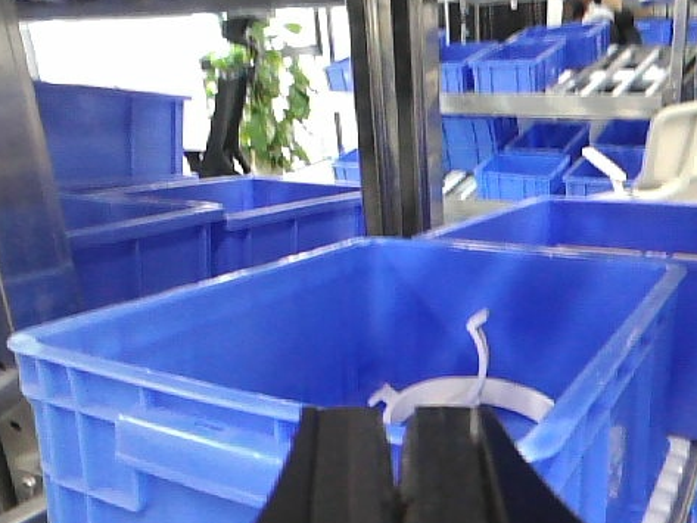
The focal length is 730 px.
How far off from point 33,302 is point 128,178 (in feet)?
2.46

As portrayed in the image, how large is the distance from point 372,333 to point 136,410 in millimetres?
427

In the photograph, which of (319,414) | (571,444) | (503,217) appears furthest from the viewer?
(503,217)

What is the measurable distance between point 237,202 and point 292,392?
736 millimetres

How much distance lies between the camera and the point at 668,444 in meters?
0.63

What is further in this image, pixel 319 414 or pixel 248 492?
pixel 248 492

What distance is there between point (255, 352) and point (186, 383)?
25.2 cm

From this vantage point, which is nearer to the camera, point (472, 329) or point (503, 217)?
point (472, 329)

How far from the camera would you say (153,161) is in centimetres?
130.7

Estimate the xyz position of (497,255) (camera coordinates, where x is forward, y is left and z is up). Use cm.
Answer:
(69.1, -14.3, 0.6)

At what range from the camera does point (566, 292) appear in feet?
2.17

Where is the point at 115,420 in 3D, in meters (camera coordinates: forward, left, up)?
(0.367, 0.114, -0.079)

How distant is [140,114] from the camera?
128.3 centimetres

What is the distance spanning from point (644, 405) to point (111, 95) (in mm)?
1005

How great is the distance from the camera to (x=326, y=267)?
27.30 inches

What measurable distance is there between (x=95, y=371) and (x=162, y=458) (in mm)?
57

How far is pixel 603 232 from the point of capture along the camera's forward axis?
99.2 cm

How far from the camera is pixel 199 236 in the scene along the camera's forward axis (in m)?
0.82

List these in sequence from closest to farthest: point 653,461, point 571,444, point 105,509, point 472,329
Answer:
point 571,444
point 105,509
point 653,461
point 472,329

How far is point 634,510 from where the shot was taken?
0.53 metres

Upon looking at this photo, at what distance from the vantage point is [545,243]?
1.04 metres

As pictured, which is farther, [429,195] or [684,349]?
[429,195]

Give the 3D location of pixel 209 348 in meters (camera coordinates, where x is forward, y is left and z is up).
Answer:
(0.557, 0.104, -0.066)
